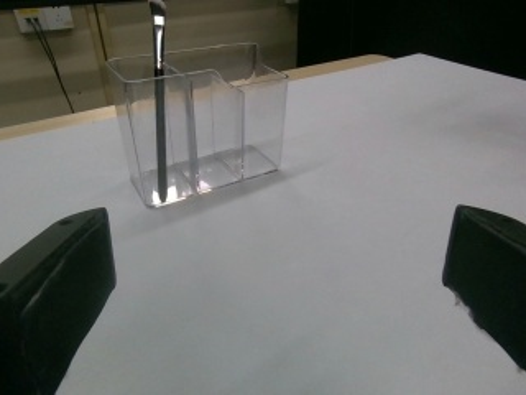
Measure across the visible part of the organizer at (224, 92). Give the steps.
Physical size ≈ 11.4 cm
Edge pixels: (193, 50), (219, 187)
Size in pixels = √((219 − 193)² + (187 − 50)²) = 139 px
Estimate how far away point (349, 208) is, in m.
0.286
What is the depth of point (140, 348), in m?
0.188
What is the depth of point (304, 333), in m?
0.195
